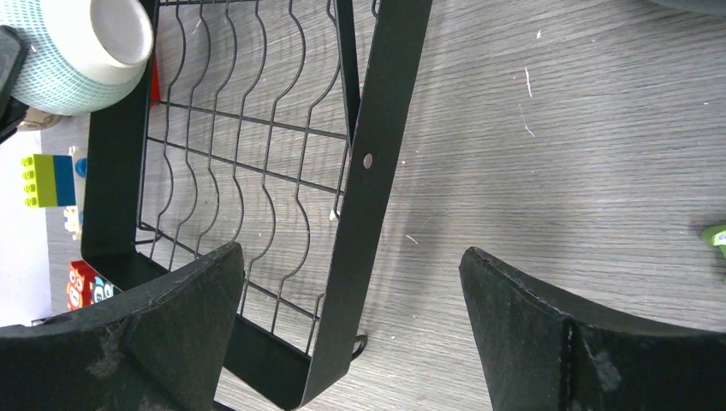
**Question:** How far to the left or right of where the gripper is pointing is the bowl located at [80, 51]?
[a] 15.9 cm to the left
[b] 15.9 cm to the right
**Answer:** a

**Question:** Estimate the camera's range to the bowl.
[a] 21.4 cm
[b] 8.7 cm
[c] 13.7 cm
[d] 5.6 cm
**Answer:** a

